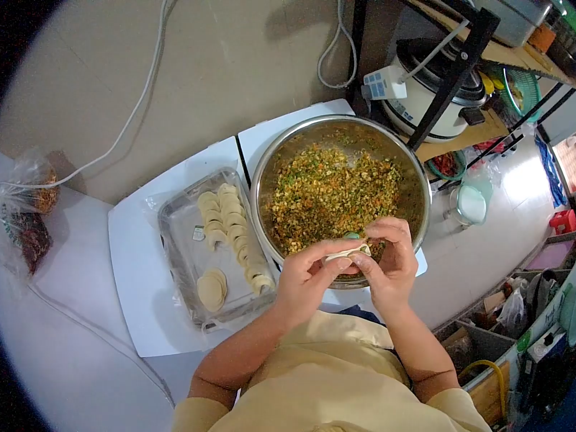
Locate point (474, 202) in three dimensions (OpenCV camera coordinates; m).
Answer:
(1.199, -0.104, 1.060)

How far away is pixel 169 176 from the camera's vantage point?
0.592m

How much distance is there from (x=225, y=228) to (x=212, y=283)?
0.452ft

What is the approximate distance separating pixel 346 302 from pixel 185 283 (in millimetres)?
393

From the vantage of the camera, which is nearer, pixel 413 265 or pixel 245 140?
pixel 413 265

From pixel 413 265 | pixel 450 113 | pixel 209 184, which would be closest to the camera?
pixel 413 265

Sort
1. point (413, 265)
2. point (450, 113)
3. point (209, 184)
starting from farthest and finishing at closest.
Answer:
point (209, 184), point (450, 113), point (413, 265)

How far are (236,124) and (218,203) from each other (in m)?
0.240

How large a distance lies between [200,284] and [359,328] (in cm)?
38.6

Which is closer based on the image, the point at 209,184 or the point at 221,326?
the point at 221,326

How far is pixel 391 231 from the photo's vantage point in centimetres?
21.9

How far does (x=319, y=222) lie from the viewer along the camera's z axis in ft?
1.569

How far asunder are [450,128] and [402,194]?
216 mm

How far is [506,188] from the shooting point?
128.7 centimetres

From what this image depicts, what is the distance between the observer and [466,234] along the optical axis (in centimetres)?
116.2

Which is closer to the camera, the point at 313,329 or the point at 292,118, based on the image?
the point at 313,329

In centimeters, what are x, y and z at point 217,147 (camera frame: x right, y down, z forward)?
(-21.3, -20.1, 61.5)

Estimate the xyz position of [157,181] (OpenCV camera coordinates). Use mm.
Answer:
(-407, -106, 592)

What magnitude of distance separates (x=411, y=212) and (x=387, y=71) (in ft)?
0.989

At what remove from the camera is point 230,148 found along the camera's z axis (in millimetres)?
597

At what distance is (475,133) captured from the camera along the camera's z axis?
1.557ft

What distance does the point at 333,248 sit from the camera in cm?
23.9

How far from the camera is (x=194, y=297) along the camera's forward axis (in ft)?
1.607
